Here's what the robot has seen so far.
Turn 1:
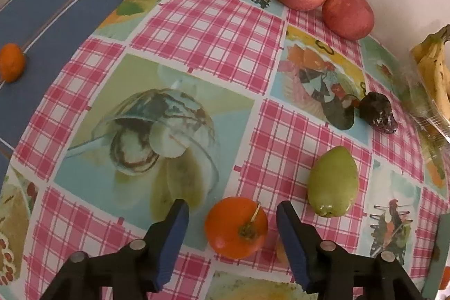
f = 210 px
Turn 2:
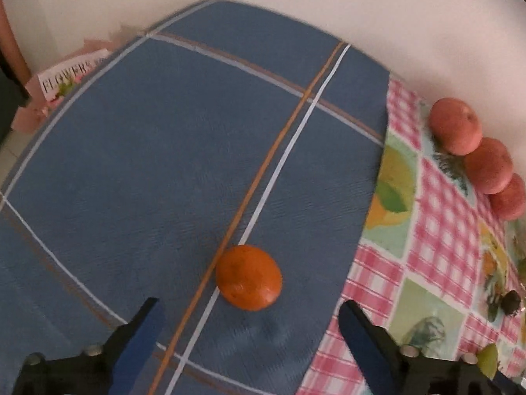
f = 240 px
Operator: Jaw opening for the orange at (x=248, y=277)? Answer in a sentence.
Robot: The breadth of the orange at (x=248, y=277) is about 1.4 inches.
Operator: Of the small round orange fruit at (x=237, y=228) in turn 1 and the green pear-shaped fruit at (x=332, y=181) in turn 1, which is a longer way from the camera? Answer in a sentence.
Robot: When the small round orange fruit at (x=237, y=228) in turn 1 and the green pear-shaped fruit at (x=332, y=181) in turn 1 are compared by camera distance, the farther is the green pear-shaped fruit.
